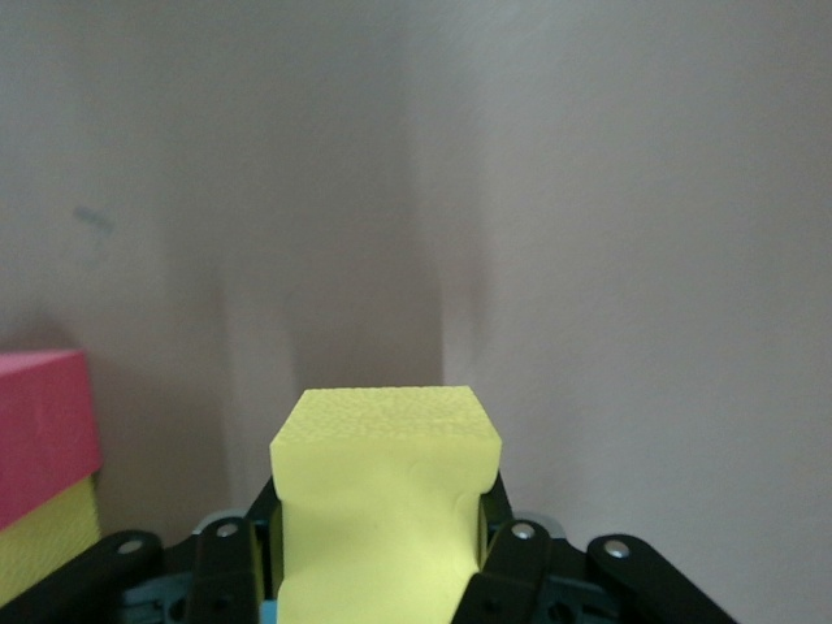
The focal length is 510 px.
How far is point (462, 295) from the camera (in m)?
0.23
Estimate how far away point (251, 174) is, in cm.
22.7
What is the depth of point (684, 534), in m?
0.24
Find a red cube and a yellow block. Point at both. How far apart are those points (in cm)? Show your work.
Red cube: pixel (44, 429), depth ≈ 21.8 cm
Yellow block: pixel (388, 493), depth ≈ 13.2 cm
Gap across the image ≈ 15.6 cm
Depth gap = 21.8 - 13.2 = 8.6 cm
Straight-line distance = √(gap across the image² + depth gap²) = √(15.6² + 8.6²) = 17.8 cm
